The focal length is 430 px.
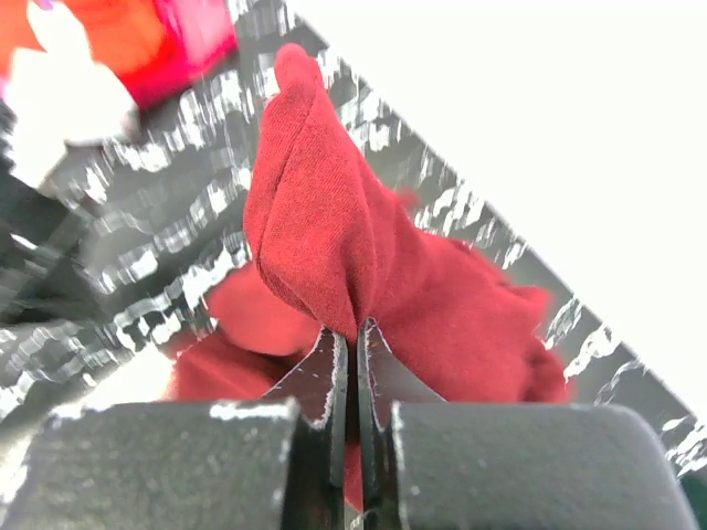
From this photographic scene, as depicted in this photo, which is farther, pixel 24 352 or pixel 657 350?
pixel 657 350

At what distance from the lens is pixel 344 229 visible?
12.7cm

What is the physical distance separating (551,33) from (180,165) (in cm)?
39.8

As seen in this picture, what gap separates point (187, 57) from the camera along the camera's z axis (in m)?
0.512

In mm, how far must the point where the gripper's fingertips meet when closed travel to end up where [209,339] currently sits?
324

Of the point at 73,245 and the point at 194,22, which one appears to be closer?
the point at 73,245

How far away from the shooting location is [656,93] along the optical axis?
34.1 centimetres

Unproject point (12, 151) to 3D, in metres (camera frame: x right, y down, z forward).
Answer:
(-0.204, -0.070, 0.253)

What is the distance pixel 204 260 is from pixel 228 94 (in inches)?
8.32

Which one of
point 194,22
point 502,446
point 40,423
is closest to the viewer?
point 502,446

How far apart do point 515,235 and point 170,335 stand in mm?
392

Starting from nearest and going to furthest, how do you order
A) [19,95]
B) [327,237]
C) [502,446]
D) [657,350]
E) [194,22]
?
[502,446], [327,237], [19,95], [657,350], [194,22]

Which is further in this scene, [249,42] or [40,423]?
[249,42]

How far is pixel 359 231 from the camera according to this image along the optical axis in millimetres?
130

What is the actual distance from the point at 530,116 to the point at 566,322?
8.81 inches

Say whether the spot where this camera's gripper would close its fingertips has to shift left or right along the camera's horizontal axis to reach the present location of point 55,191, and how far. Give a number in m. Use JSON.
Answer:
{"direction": "left", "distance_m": 0.179}

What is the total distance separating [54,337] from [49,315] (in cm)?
16.6

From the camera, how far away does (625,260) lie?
45.6cm

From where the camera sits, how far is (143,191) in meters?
0.477

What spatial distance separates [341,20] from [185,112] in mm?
216

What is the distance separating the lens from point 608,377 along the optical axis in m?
0.461

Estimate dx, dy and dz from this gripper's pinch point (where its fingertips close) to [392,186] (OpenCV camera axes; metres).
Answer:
(0.042, -0.117, 0.355)

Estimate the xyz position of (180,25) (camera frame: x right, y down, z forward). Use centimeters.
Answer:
(-21.6, -29.7, 52.1)

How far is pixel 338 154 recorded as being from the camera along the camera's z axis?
0.133 meters

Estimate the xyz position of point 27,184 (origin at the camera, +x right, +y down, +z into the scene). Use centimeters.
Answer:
(-19.3, -5.0, 25.0)

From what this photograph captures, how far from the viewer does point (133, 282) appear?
0.448 m

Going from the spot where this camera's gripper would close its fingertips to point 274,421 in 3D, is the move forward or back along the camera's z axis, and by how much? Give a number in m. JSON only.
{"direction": "back", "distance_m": 0.115}
